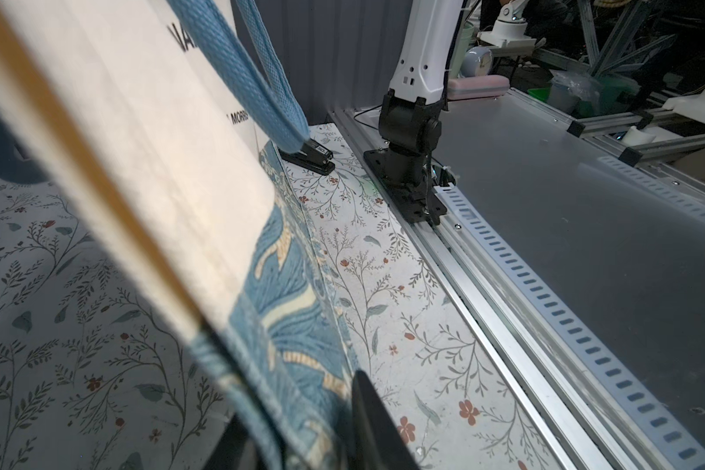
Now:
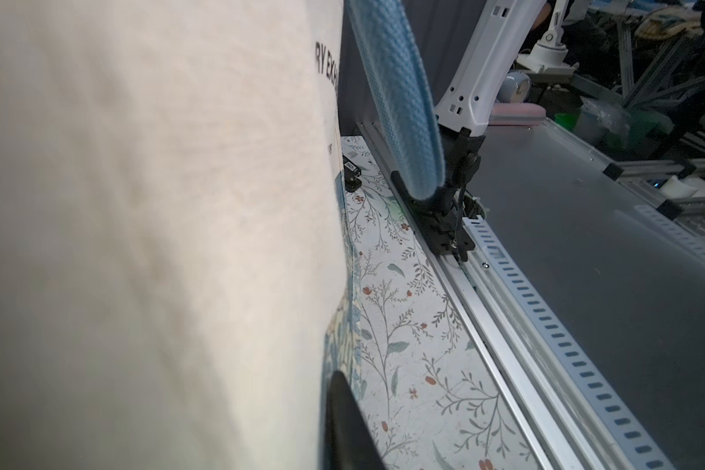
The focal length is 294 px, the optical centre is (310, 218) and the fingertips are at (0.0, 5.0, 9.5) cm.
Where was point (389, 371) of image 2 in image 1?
[369, 333]
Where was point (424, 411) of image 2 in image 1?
[404, 364]
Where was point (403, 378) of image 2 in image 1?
[383, 337]
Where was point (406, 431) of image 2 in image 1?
[387, 384]
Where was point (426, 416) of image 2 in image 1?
[406, 369]
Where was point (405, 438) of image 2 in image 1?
[387, 391]
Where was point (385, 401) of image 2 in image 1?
[367, 360]
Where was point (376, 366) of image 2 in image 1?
[357, 330]
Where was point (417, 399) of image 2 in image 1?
[397, 354]
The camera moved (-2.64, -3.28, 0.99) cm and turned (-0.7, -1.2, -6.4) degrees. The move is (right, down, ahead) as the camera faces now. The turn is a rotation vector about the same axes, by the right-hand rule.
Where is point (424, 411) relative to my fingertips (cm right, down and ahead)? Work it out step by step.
In image 1: (404, 364)
Lens distortion: small, but non-square pixels can throw off triangulation
Estimated depth ≈ 29.8 cm
Right of the camera ≈ 11.6 cm
Down from the camera ≈ 18.3 cm
Offset = (right, down, depth) - fingertips = (11.6, 18.3, 29.8) - (0.0, 5.0, 9.5) = (11.6, 13.3, 20.3) cm
Between the fingers? no
